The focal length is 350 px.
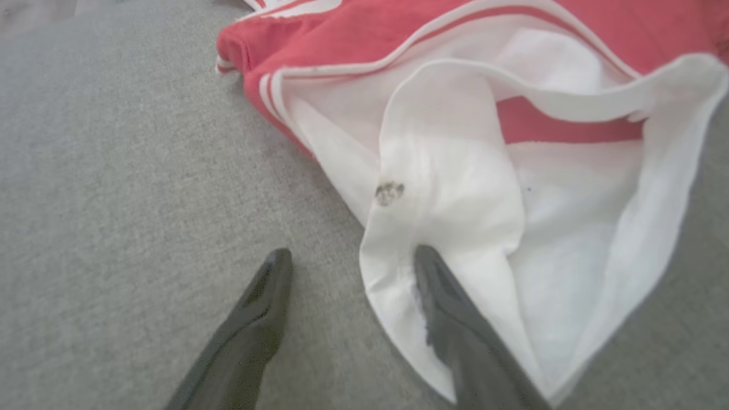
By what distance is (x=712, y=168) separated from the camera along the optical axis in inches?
4.93

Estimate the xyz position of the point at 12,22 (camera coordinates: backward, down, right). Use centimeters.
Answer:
(-122.4, -69.7, -133.2)

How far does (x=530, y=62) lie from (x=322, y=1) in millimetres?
105

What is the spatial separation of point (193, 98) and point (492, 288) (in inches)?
5.61

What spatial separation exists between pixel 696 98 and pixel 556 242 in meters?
0.055

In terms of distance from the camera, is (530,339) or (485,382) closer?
(485,382)

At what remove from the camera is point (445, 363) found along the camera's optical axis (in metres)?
0.082

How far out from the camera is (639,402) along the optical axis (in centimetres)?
8.5

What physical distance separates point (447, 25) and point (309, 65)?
49mm

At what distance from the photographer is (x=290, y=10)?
0.500 feet

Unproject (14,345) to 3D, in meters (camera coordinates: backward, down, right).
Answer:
(-0.087, 0.040, -0.100)

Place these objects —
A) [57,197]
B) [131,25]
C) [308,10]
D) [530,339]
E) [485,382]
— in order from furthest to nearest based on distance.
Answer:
[131,25] > [308,10] > [57,197] > [530,339] > [485,382]

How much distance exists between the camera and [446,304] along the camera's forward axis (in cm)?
8.2

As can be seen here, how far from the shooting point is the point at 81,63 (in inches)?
7.10

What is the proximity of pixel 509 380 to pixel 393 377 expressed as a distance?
0.030 metres

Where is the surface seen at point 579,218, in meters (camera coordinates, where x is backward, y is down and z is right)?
(-0.106, 0.004, 0.065)

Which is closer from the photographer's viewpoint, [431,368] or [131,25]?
[431,368]

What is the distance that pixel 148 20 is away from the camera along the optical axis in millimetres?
211

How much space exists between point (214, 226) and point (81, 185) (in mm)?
60

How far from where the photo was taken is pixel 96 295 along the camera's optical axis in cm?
9.6

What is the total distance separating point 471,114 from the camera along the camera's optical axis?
0.108m

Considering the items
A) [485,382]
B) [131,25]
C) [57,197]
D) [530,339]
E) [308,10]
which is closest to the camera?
[485,382]

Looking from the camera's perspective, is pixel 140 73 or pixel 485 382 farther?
pixel 140 73
